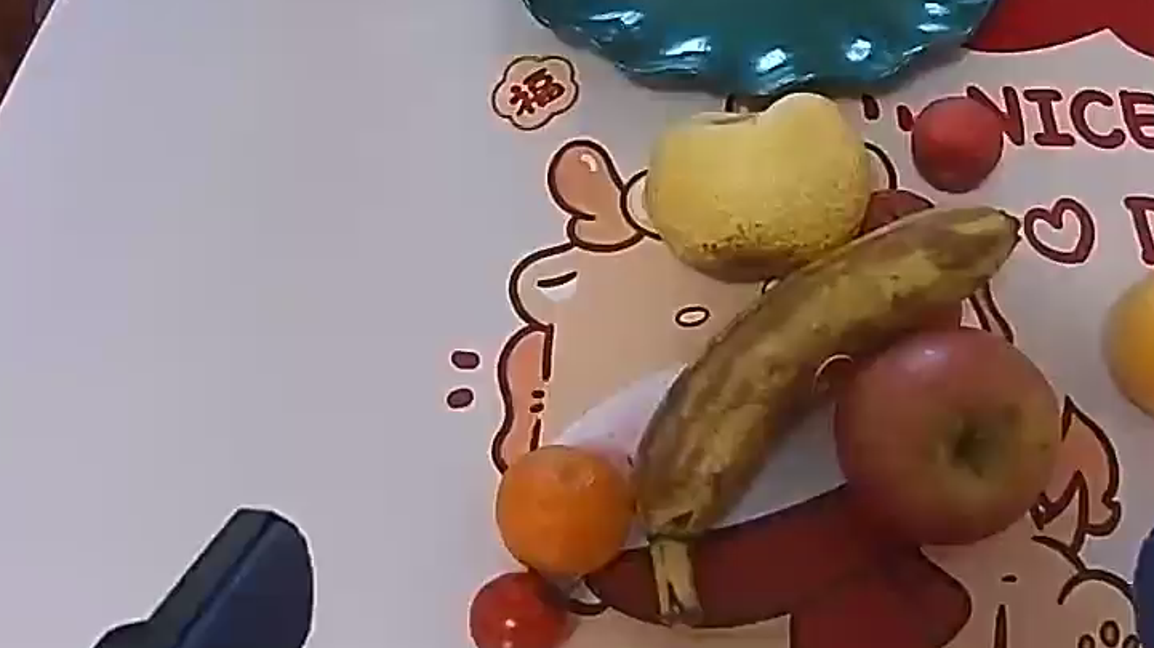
Looking at this image, is the apple seen at column 943, row 432 too wide for a gripper whose fingers open to 0.043 m? -> yep
In comparison with the cherry tomato seen at column 517, row 621, is the apple seen at column 943, row 432 positioned left or right in the photo? -> right
Which direction must the small red fruit seen at column 961, row 136 be moved, horizontally, to be centred in the photograph? -> left
Left or right: which way does the apple seen at column 943, row 432 travel to reach the banana seen at column 730, row 404 in this shot? -> left
